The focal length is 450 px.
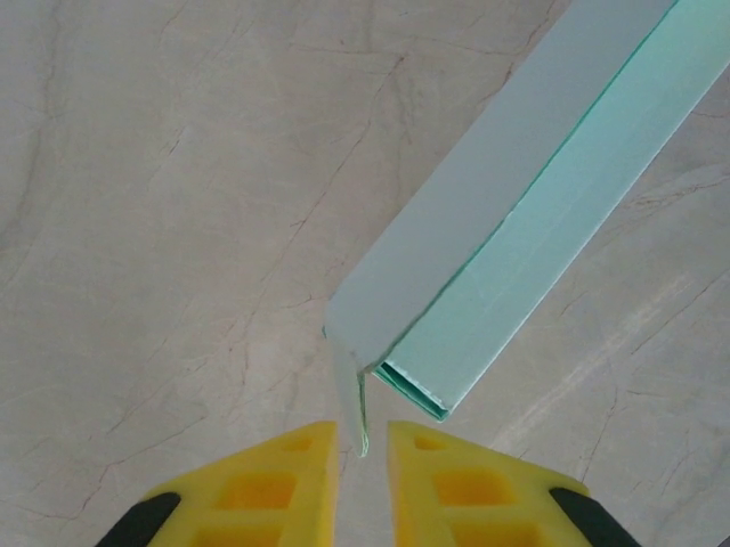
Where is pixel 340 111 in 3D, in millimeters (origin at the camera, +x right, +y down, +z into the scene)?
(-9, -84, 228)

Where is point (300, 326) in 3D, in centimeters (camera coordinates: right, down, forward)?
(-3.0, 2.6, 23.0)

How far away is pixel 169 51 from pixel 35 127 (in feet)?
0.276

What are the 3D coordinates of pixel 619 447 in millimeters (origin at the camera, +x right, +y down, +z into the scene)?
(128, 85, 218)

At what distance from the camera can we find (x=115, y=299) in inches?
9.32

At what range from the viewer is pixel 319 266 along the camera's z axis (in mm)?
229

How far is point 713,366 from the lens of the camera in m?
0.214

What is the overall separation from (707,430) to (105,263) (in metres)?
0.315

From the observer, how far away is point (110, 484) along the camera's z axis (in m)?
0.237

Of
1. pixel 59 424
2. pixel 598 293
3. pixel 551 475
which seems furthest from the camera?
pixel 59 424

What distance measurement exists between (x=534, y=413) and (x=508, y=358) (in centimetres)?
3.0

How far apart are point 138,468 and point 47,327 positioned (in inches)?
3.57

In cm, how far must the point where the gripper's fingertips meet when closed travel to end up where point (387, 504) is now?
15.7

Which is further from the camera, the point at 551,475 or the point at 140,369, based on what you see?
the point at 140,369

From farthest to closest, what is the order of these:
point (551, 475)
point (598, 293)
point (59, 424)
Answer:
1. point (59, 424)
2. point (598, 293)
3. point (551, 475)

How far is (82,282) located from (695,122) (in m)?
0.322

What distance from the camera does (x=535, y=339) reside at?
22.1 centimetres

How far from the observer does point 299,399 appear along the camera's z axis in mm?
229

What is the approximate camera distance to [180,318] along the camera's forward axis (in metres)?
0.234

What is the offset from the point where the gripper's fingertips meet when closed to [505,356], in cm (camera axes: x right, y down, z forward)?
(7.2, 0.5, 12.9)

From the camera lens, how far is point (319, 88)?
22.9 centimetres

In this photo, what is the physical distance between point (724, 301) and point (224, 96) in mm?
270

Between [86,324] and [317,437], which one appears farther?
[86,324]

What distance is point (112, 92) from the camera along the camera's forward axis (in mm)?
237

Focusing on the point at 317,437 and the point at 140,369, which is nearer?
the point at 317,437

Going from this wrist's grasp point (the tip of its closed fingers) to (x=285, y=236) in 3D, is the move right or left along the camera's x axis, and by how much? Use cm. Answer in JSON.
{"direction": "left", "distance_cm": 3.8}

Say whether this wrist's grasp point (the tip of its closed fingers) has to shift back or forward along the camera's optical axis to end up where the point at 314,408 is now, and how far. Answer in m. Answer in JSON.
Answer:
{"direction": "forward", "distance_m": 0.136}
